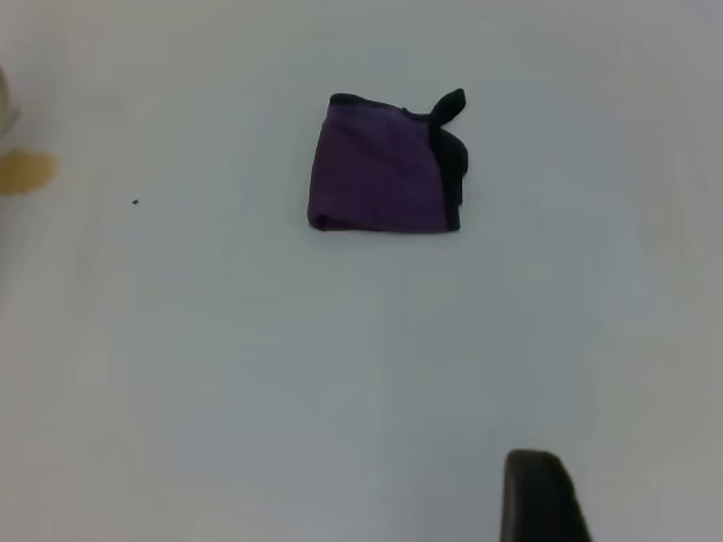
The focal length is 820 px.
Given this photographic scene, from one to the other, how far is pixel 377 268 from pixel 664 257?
7.97 inches

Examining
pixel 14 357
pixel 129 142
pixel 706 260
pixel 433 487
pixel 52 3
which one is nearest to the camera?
pixel 433 487

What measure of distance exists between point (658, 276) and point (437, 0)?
1.059 feet

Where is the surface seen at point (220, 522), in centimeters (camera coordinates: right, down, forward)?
(-8.1, 14.6, 47.6)

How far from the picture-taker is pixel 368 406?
51.8 centimetres

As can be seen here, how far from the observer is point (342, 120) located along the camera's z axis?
61.3 centimetres

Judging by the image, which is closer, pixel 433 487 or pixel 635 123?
pixel 433 487

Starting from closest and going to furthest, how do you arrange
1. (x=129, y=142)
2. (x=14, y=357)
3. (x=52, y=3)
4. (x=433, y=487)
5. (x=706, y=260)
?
1. (x=433, y=487)
2. (x=14, y=357)
3. (x=706, y=260)
4. (x=129, y=142)
5. (x=52, y=3)

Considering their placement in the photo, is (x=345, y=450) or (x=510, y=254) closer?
(x=345, y=450)

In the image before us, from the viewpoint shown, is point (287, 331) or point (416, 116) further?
point (416, 116)

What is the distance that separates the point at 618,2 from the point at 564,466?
17.41 inches

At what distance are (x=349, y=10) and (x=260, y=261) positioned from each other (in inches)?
10.78

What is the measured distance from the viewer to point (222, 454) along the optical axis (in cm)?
49.9

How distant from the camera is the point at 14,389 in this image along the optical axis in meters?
0.52

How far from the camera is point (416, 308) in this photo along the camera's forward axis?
1.832 ft

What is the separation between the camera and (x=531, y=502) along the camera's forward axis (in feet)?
0.34

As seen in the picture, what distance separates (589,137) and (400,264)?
0.635ft

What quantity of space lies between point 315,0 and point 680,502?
0.50 metres

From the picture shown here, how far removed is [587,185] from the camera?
0.62 meters

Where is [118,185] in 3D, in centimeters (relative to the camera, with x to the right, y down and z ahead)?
(-18.1, -6.3, 61.4)

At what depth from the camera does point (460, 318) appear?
1.820 feet

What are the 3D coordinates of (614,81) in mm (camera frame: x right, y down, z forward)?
(207, -155, 681)

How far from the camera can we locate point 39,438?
0.50m
